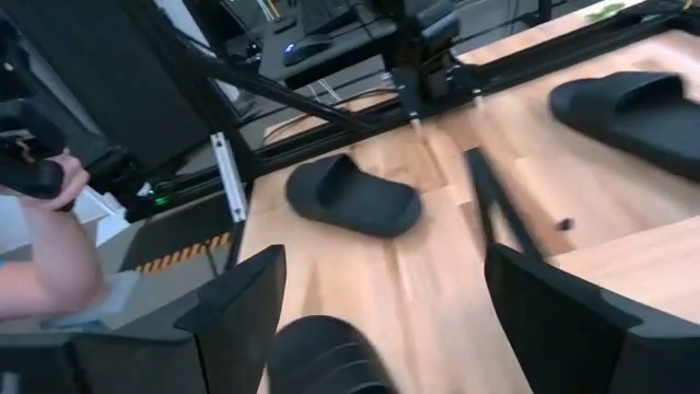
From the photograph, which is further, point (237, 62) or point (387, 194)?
point (237, 62)

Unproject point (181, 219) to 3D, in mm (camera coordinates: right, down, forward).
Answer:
(-325, 40, 648)

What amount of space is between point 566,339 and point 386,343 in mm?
297

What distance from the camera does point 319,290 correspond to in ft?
1.374

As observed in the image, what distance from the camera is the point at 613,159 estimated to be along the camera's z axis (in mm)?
406

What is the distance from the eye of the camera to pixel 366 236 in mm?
454

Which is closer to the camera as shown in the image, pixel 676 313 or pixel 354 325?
pixel 676 313

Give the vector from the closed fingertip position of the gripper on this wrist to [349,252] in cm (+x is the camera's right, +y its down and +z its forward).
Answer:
(-2.0, 5.0, 33.6)

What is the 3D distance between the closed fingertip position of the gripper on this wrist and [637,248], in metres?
0.276

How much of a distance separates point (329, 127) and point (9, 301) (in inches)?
22.00

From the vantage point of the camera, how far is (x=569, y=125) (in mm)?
464

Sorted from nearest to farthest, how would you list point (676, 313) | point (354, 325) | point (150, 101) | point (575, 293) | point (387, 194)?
point (575, 293)
point (676, 313)
point (354, 325)
point (387, 194)
point (150, 101)

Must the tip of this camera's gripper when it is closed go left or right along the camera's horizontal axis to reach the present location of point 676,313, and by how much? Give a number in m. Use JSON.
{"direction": "right", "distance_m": 0.210}

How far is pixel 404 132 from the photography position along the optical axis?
1.950ft

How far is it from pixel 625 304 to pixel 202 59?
57.4 centimetres

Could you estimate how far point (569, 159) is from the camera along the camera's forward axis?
1.410ft

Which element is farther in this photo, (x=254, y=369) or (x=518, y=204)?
(x=518, y=204)

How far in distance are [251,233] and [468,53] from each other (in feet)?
1.791

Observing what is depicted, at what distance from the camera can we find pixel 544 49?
0.605 meters

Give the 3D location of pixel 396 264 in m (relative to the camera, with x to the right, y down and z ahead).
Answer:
(0.046, 0.077, 0.408)

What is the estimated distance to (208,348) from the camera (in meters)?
0.061

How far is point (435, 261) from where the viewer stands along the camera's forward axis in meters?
0.393

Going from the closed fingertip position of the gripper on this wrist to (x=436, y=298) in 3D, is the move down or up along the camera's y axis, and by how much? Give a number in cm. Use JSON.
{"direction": "down", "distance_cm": 8.4}

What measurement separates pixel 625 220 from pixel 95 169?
0.773 m

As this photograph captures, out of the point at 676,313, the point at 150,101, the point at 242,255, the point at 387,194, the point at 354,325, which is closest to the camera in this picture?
the point at 676,313

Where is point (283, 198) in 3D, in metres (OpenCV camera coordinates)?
(-0.120, 0.002, 0.581)

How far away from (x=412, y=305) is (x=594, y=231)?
19.7cm
